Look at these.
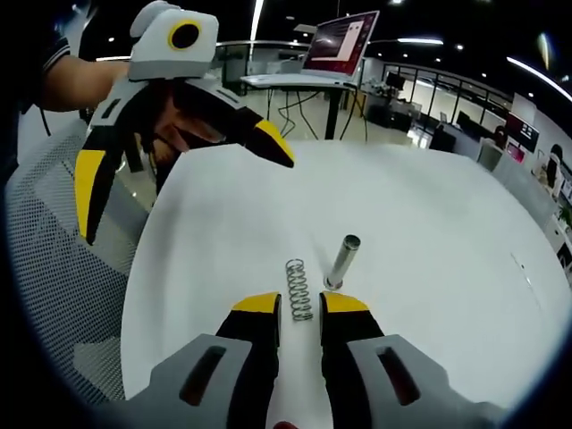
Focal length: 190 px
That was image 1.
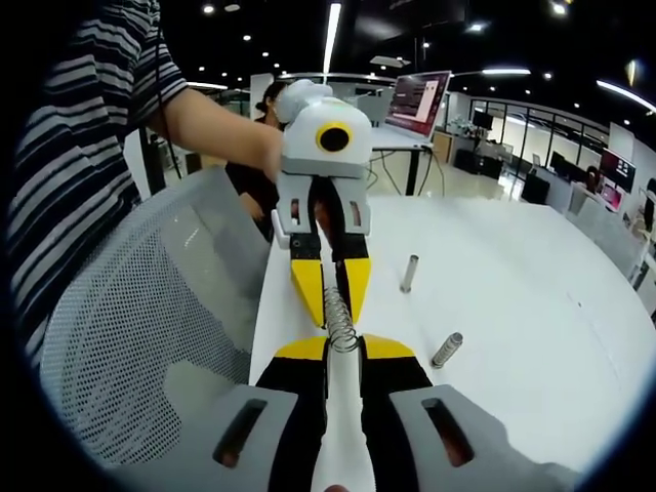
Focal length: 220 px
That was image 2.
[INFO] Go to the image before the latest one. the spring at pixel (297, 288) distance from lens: 14 cm.
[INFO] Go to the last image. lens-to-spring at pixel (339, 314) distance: 13 cm.
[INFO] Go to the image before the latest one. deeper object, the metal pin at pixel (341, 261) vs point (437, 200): Point (437, 200).
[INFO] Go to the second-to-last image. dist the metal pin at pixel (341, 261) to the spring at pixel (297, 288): 4 cm.
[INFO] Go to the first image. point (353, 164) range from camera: 35 cm.
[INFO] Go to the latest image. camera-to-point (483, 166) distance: 364 cm.
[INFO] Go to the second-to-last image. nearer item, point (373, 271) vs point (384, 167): Point (373, 271).
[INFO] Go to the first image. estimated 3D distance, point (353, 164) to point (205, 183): 27 cm.
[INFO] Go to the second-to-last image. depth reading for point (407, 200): 26 cm.
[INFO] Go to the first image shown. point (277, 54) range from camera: 366 cm.
